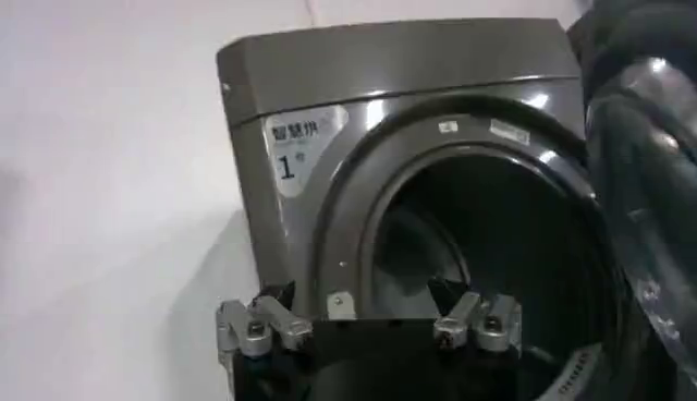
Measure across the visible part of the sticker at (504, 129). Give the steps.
Actual span: about 6.9 cm
Edges: (490, 125), (529, 138)
Apparent span = sqrt((529 - 490)^2 + (138 - 125)^2) = 41 px
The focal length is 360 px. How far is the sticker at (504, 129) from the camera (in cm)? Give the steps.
Distance from the camera = focal length * actual span / apparent span = 360 * 6.9 / 41 = 60.6 cm
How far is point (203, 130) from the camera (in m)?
1.278
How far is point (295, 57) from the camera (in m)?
0.547
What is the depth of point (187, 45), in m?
1.376
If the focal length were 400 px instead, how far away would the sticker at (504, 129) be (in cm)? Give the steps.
Distance from the camera = focal length * actual span / apparent span = 400 * 6.9 / 41 = 67.3 cm
